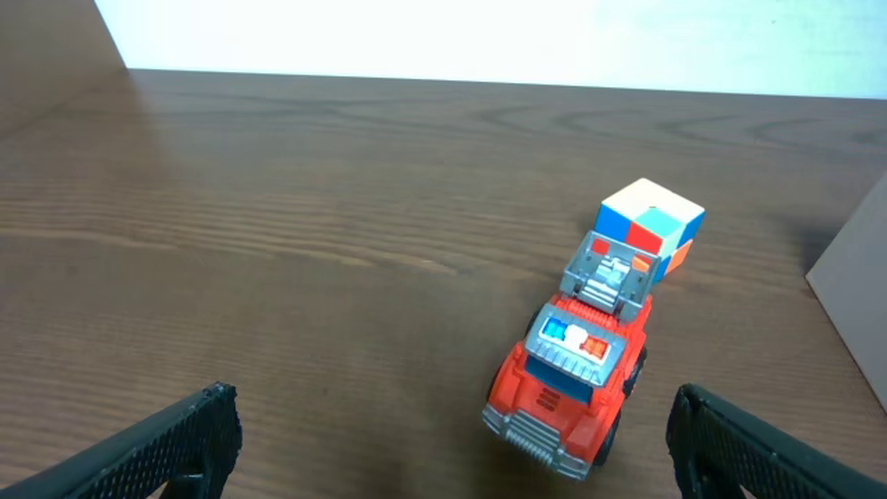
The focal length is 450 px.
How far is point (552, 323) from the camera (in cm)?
20.4
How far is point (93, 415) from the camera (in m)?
0.249
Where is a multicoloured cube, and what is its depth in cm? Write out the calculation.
Location: (647, 216)
Opposite edges: (601, 205), (688, 248)
Apparent size = sqrt((688 - 601)^2 + (248 - 205)^2) = 97 px
Actual size ≈ 6.8 cm
Depth = focal length * actual size / apparent size = 450 * 6.8 / 97 = 31.5 cm
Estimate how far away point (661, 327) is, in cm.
29.0
